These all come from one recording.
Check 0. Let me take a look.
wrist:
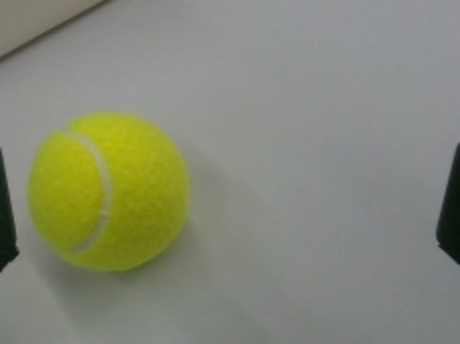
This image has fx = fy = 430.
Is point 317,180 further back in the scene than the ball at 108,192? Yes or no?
Yes.
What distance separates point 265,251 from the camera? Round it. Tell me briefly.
Roughly 19 cm.
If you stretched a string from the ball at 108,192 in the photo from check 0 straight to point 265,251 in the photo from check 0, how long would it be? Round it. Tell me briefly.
Straight line: 8 cm.
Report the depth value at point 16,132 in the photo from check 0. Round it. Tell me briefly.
About 25 cm from the camera.
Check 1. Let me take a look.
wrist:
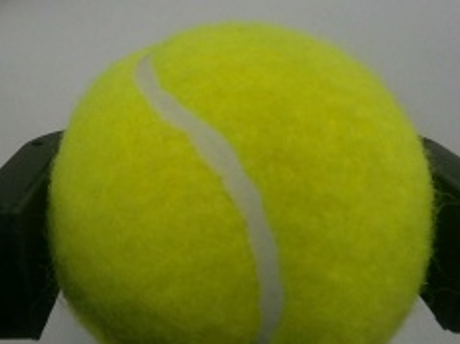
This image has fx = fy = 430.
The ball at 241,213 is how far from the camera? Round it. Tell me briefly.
Somewhere near 5 cm.
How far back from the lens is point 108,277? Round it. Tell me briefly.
That's 5 cm.
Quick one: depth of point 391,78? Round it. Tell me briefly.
Point 391,78 sits about 17 cm away.
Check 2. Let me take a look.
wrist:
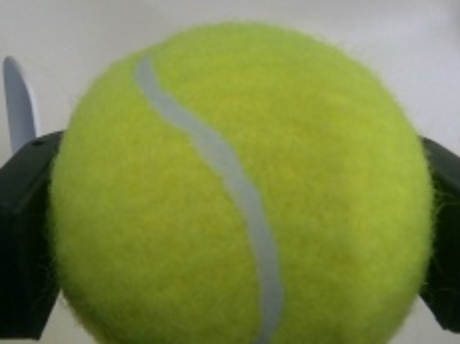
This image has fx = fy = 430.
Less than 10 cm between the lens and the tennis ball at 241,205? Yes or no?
Yes.
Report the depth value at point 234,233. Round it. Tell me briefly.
It's roughly 5 cm from the lens.
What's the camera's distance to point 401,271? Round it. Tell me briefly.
Around 6 cm.
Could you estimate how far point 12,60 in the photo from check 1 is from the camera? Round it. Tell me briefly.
I'd say 18 cm.
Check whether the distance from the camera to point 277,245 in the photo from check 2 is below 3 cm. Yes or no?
No.
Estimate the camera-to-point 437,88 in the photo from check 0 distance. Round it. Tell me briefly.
Roughly 26 cm from the viewpoint.
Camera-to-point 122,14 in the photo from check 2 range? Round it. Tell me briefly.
Close to 20 cm.
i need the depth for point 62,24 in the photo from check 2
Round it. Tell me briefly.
About 18 cm from the camera.
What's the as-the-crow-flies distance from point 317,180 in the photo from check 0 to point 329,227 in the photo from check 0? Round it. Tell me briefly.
Somewhere around 3 cm.
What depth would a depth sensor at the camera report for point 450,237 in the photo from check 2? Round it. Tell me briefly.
The camera is 8 cm from point 450,237 in the photo from check 2.
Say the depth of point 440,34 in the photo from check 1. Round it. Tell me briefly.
The depth is 17 cm.
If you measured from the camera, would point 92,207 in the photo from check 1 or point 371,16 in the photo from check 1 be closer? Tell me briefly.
It looks like point 92,207 in the photo from check 1 is nearer.
